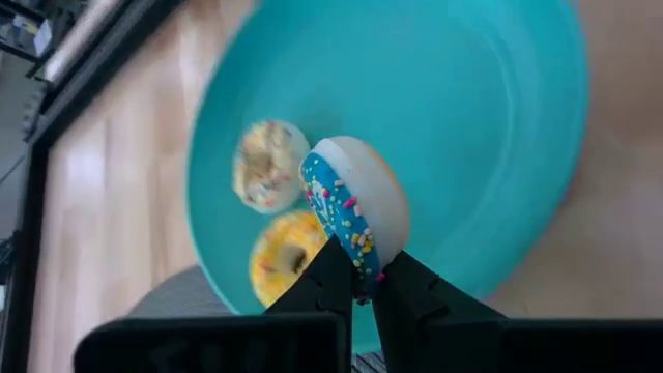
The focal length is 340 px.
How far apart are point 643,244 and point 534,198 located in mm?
35

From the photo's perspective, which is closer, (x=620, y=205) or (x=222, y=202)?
(x=620, y=205)

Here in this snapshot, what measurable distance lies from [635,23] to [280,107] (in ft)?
0.530

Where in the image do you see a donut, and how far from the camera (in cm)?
(356, 197), 8.3 cm

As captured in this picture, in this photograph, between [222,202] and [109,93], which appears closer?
[222,202]

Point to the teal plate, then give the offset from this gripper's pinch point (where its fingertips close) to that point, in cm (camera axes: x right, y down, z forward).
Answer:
(487, 135), offset (5.0, -4.0, 2.1)

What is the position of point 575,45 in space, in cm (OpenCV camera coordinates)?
(7.5, -4.5, 10.3)

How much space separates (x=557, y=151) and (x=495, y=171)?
0.023 metres

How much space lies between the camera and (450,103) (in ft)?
0.468

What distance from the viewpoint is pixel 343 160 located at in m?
0.088

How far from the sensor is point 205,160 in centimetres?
20.6

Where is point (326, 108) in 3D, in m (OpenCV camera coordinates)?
(-0.004, -0.044, 0.182)

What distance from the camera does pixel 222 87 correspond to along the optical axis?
0.683 ft

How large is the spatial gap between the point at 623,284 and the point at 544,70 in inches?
2.88

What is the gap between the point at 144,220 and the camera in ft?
0.880

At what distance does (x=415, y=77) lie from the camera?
0.155 m

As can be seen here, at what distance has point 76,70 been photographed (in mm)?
406

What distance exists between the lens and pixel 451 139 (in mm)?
139

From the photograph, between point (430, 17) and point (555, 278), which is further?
point (430, 17)
